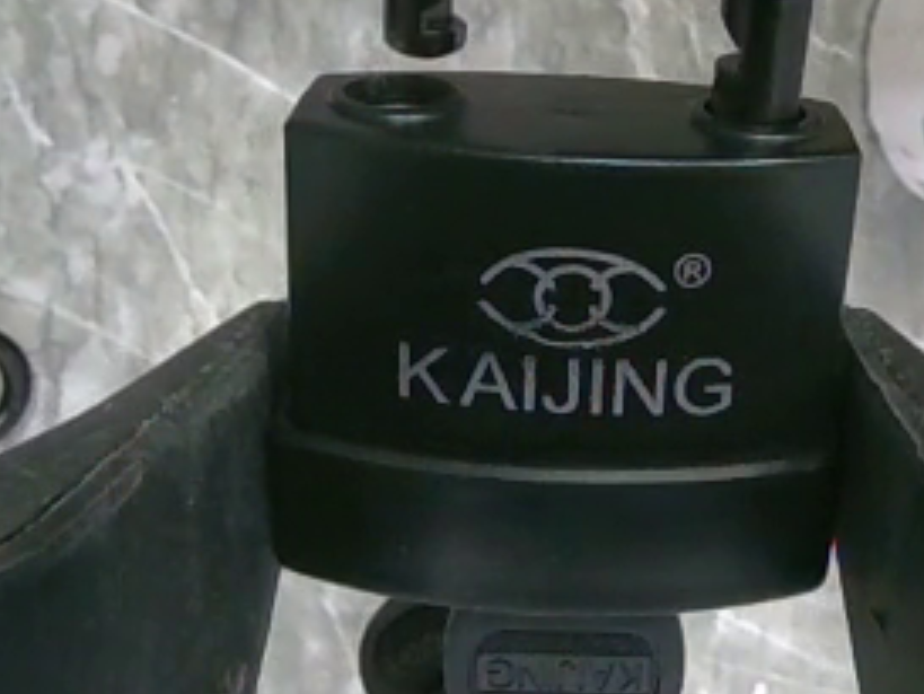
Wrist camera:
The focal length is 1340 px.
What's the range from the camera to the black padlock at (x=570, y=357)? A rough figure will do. 12 cm
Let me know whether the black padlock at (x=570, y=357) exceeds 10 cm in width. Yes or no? No
